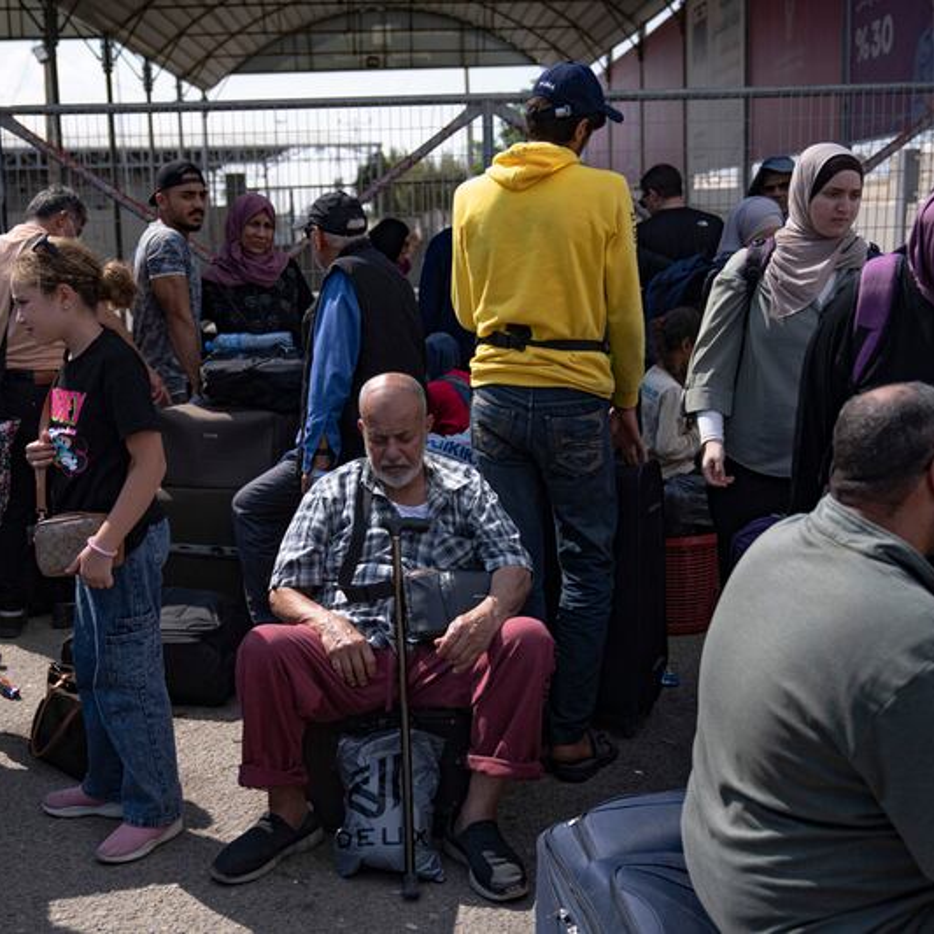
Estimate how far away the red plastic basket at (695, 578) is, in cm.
463.3
